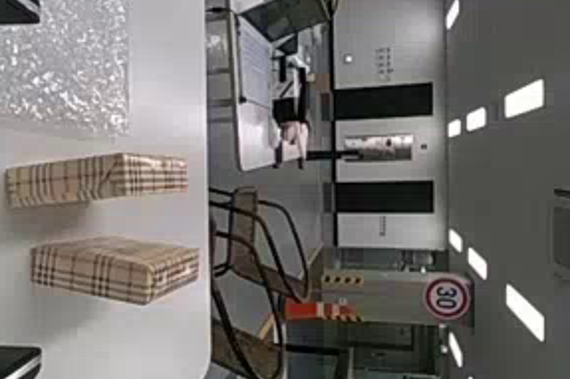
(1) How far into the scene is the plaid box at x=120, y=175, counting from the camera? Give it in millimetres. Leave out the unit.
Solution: 297
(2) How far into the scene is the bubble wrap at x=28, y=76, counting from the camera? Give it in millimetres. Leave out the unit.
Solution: 354
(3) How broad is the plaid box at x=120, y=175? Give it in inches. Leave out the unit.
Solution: 1.2
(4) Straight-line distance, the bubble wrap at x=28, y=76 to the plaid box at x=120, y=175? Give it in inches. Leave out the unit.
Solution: 5.4
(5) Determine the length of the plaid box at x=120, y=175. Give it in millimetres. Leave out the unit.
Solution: 138
